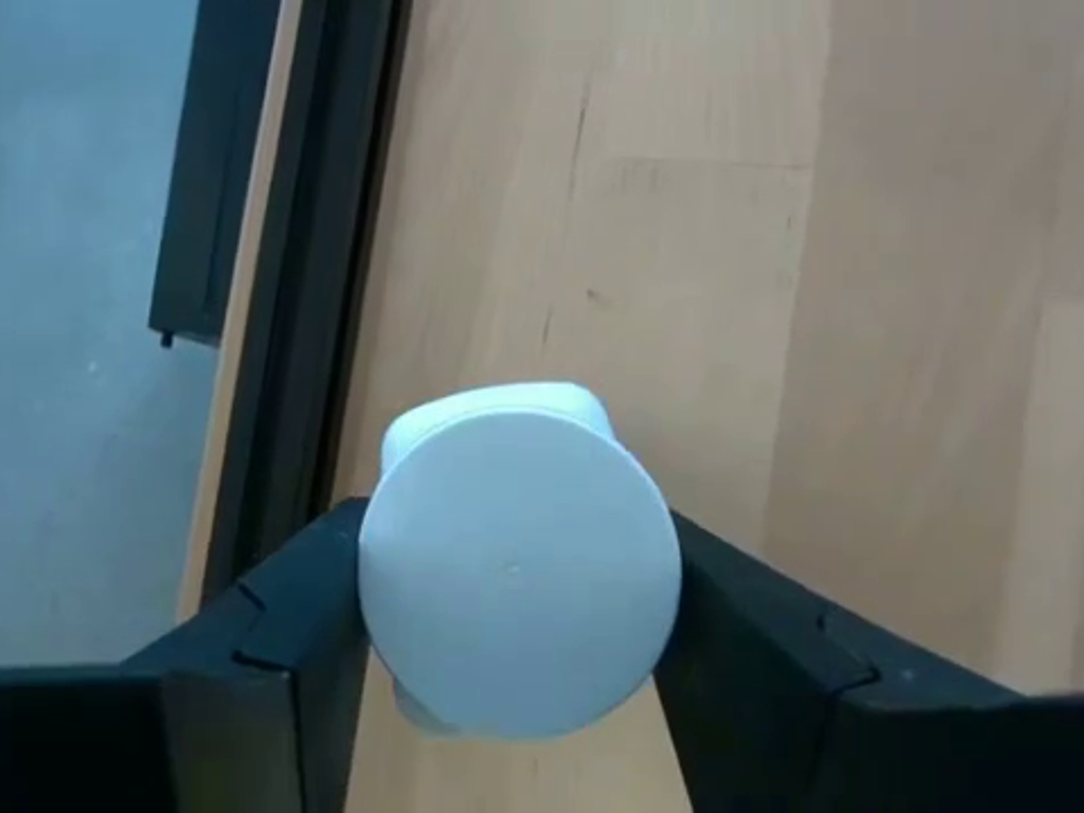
Quick check: width of the white medicine bottle? -> 1.4 inches.
Please report the distance between the lens and the white medicine bottle. -> 3.7 inches.
